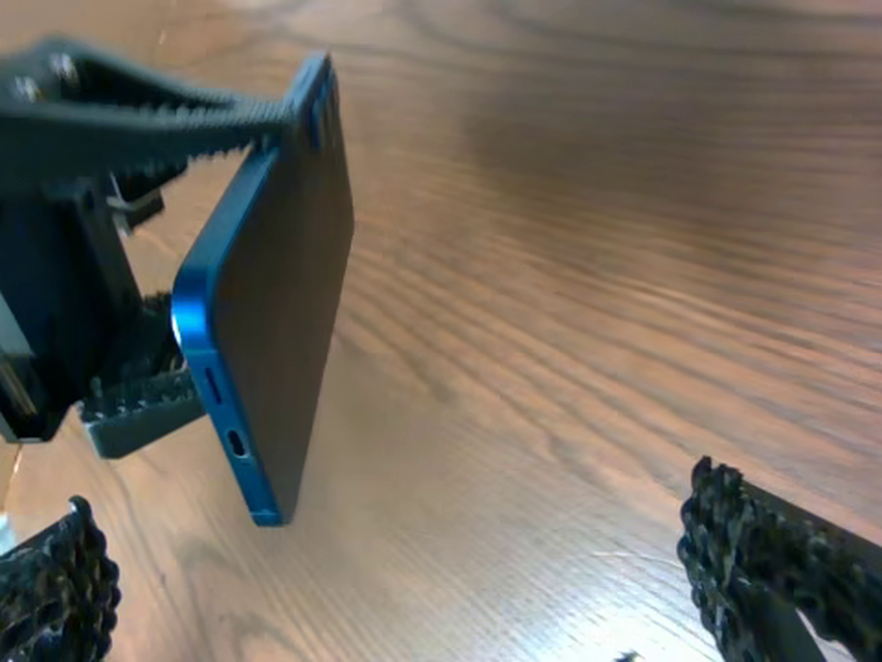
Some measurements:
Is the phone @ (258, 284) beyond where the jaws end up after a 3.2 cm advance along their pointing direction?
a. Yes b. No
a. Yes

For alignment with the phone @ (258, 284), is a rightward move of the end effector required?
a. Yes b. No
b. No

